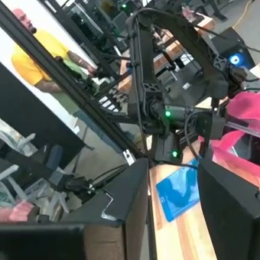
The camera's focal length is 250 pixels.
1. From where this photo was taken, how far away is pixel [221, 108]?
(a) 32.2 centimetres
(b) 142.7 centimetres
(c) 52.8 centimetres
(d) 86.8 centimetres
(c)
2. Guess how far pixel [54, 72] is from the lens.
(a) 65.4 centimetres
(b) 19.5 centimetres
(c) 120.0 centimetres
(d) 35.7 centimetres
(a)
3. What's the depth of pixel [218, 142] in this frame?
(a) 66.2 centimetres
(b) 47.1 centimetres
(a)
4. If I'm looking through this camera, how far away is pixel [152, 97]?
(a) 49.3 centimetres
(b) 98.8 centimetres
(a)
